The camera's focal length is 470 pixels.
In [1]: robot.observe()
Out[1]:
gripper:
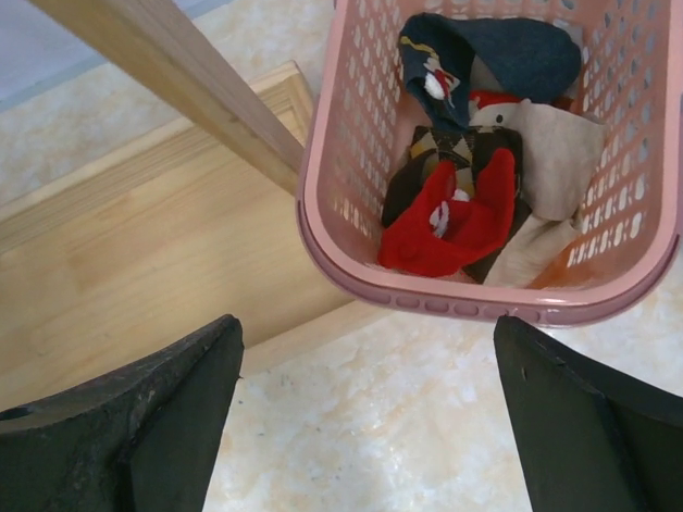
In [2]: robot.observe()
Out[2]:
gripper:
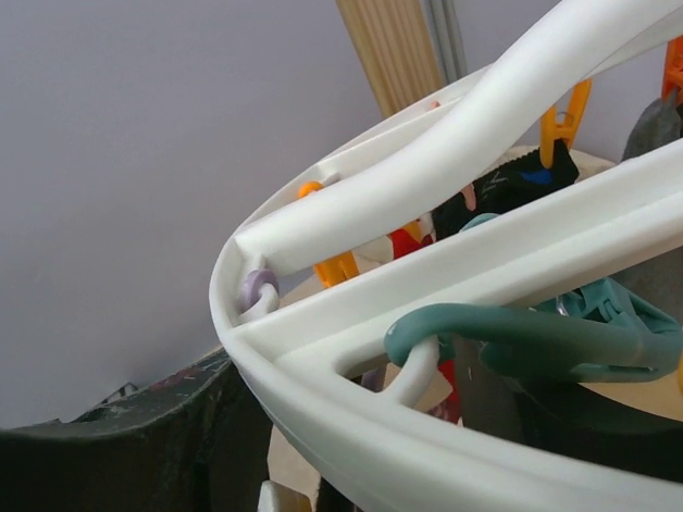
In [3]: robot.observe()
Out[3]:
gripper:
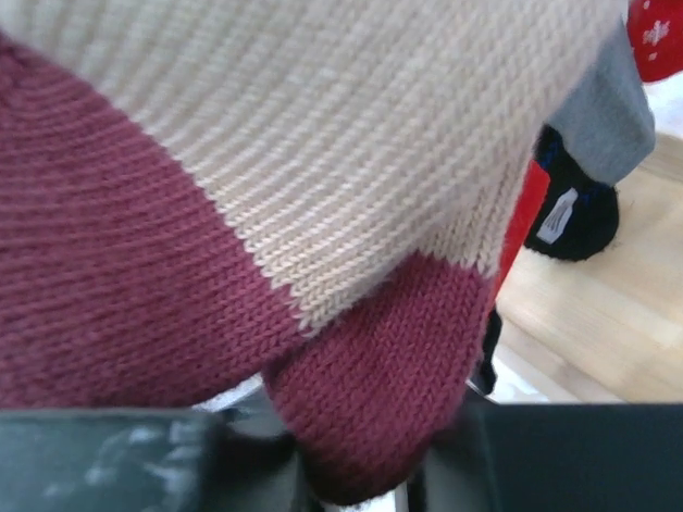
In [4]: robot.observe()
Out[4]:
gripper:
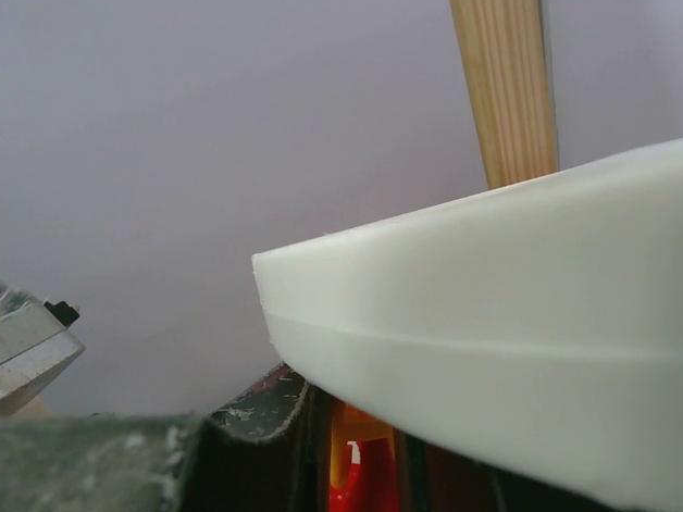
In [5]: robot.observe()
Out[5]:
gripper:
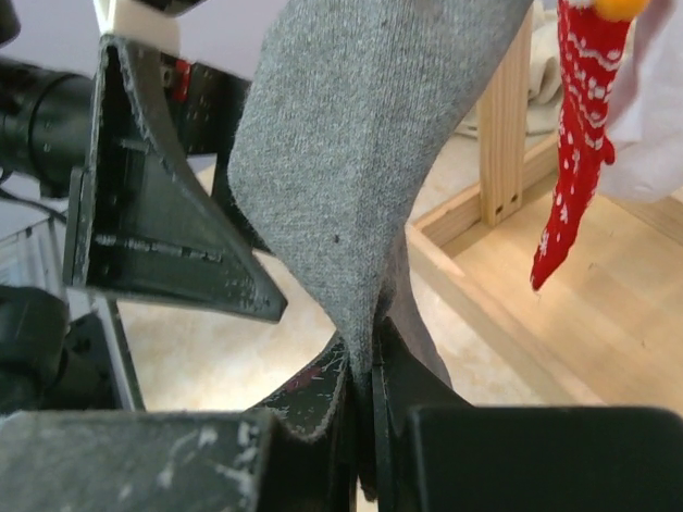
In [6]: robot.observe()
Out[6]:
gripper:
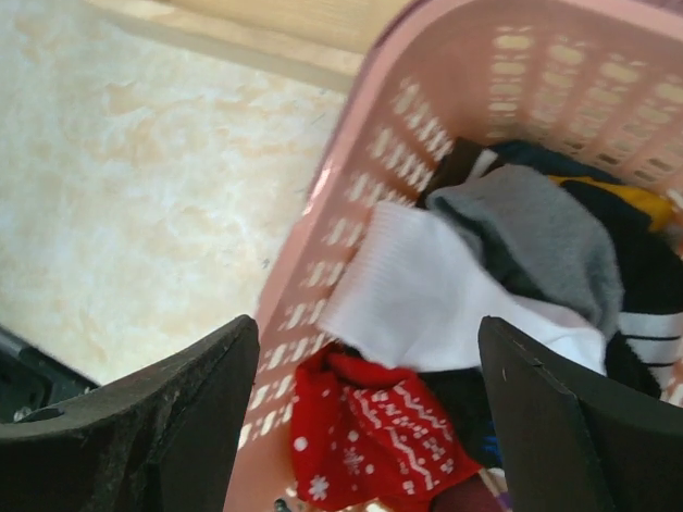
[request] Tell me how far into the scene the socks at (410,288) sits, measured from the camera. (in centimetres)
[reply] 22.3
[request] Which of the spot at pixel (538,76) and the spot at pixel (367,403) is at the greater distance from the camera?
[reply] spot at pixel (367,403)
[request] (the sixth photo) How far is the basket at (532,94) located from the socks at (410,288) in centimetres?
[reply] 11.1
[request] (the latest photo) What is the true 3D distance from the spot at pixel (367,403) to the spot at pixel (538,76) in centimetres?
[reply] 18.6
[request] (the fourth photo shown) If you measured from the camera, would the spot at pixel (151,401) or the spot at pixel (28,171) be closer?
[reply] spot at pixel (28,171)
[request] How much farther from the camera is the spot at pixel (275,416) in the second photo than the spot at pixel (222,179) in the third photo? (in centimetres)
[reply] 2.5
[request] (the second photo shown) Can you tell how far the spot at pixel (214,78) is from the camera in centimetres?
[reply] 62.3
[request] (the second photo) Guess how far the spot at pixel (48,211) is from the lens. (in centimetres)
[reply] 60.3
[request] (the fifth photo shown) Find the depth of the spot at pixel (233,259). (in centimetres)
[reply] 20.2
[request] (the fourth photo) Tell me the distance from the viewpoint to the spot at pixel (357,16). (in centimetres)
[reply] 58.9
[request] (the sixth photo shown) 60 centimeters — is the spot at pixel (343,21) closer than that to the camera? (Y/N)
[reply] Y
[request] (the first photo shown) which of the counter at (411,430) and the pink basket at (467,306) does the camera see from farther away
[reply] counter
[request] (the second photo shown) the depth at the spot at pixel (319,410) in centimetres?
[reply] 7.7
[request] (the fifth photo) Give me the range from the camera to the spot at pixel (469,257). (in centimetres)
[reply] 49.0
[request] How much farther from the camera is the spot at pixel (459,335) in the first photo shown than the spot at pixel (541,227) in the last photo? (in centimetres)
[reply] 18.3
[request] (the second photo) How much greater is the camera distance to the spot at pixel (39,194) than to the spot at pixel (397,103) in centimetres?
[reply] 27.9
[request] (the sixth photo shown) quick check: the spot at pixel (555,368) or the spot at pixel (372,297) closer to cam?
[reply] spot at pixel (555,368)
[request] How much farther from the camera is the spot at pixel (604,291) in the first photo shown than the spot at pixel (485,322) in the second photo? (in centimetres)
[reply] 12.6
